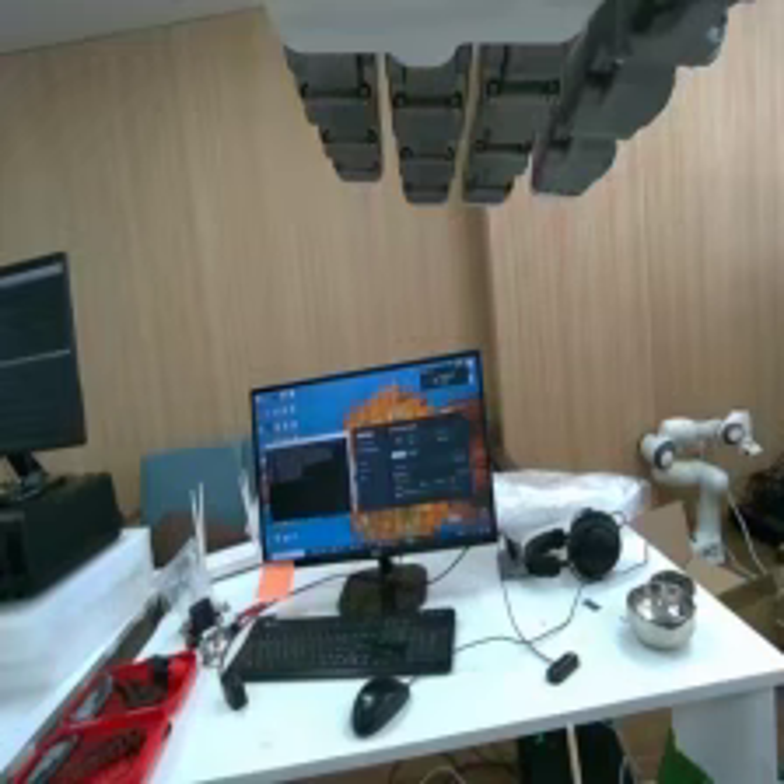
[INFO] required jaw opening for the metal bowl at (663, 628): 4 inches
